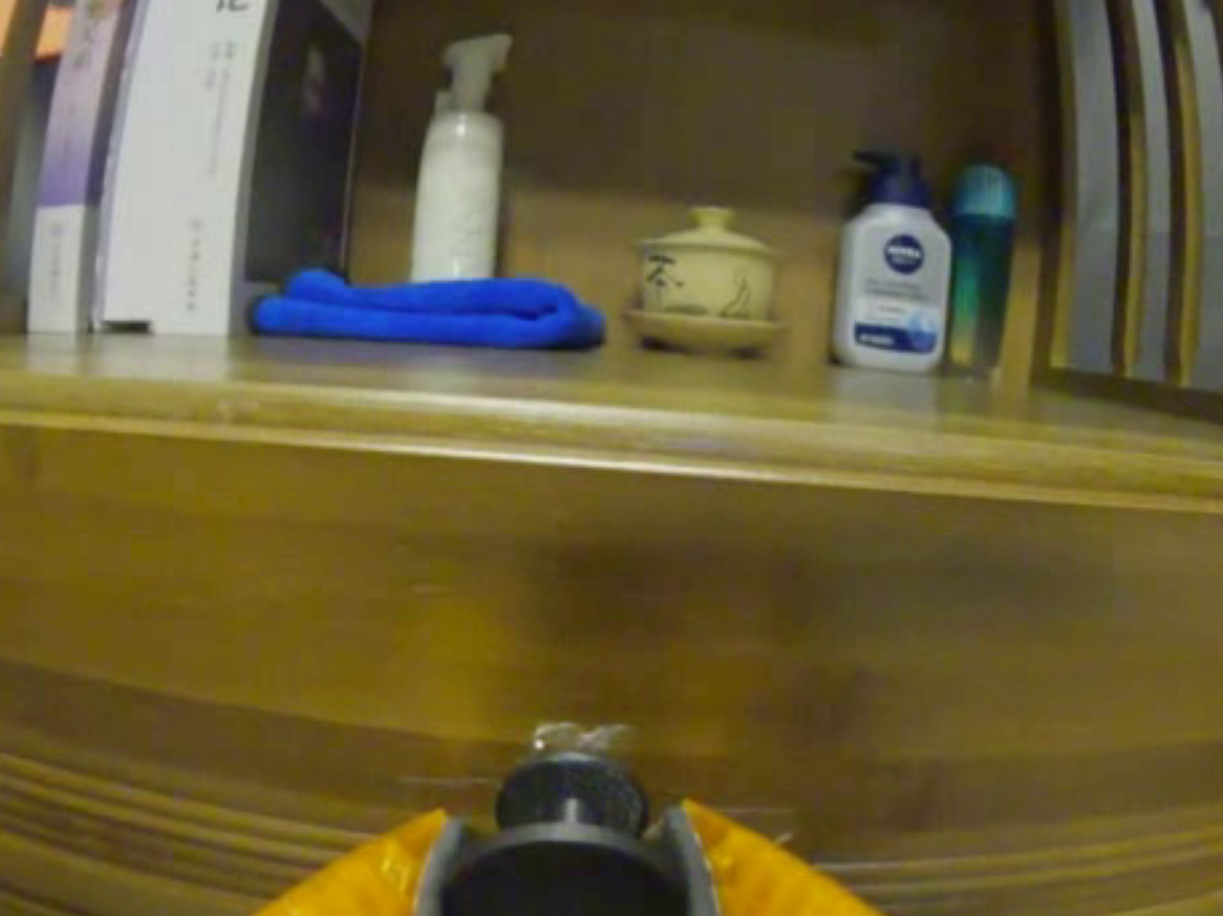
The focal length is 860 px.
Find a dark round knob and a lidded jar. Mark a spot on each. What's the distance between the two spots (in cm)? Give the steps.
Dark round knob: at (562, 885), depth ≈ 11.0 cm
Lidded jar: at (706, 279), depth ≈ 39.9 cm
Offset across the image ≈ 19.0 cm
Depth offset = 39.9 - 11.0 = 28.9 cm
Straight-line distance = sqrt(offset across the image^2 + depth offset^2) = sqrt(19.0^2 + 28.9^2) = 34.6 cm
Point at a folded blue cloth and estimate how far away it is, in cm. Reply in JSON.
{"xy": [439, 308], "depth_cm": 34.0}
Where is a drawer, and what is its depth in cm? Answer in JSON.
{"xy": [586, 658], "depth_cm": 14.8}
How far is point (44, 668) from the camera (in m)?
0.15
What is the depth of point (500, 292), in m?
0.34
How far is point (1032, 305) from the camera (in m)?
0.46
